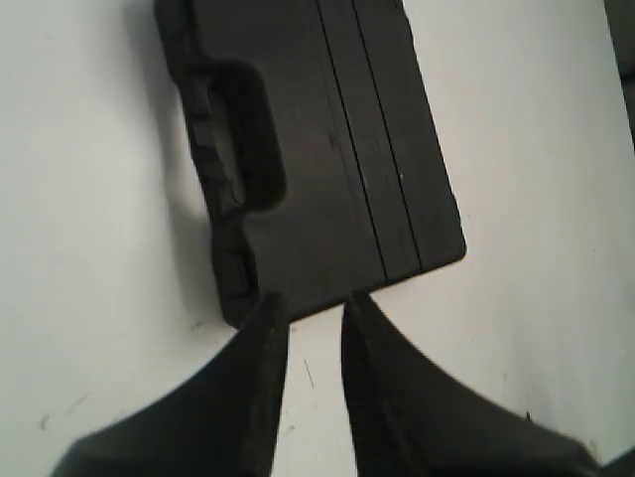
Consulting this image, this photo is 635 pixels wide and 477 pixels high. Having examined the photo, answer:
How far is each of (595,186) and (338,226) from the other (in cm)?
46.1

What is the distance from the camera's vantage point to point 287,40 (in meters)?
0.38

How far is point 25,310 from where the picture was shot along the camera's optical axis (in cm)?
30.3

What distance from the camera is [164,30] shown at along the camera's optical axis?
1.083ft

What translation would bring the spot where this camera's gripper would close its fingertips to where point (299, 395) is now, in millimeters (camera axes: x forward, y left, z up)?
(268, 15, -109)

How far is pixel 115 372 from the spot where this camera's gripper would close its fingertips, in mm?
252

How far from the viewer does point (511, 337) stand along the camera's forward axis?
521mm

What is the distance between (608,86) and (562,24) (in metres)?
0.12

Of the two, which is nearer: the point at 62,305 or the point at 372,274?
the point at 62,305

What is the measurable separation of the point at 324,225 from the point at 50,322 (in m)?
0.19

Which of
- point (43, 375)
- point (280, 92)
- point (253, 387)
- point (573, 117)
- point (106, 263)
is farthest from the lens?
point (573, 117)

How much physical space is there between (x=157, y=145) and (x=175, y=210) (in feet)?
0.16

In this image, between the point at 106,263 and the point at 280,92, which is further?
the point at 280,92

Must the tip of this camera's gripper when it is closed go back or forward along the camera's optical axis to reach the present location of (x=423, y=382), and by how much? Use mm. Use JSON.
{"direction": "back", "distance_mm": 43}

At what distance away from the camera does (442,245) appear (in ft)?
1.37

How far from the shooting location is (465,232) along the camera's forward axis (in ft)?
1.68

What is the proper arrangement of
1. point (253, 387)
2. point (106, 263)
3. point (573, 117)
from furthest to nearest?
point (573, 117) > point (106, 263) > point (253, 387)

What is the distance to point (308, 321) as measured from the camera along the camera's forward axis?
1.322ft

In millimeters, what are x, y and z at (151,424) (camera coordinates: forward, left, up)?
(61, 20, -26)

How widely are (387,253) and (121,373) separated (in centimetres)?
20.7

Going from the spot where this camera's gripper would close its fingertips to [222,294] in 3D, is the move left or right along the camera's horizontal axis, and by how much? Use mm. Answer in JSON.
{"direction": "left", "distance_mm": 67}

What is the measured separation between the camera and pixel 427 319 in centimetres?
46.7

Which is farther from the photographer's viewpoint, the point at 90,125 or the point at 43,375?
the point at 90,125

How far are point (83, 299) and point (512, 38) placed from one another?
0.57 metres

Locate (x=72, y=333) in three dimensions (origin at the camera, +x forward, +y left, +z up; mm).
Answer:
(314, 155, -74)

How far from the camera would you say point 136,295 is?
33.8cm

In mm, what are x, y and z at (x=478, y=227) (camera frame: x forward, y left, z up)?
(525, -175, -11)
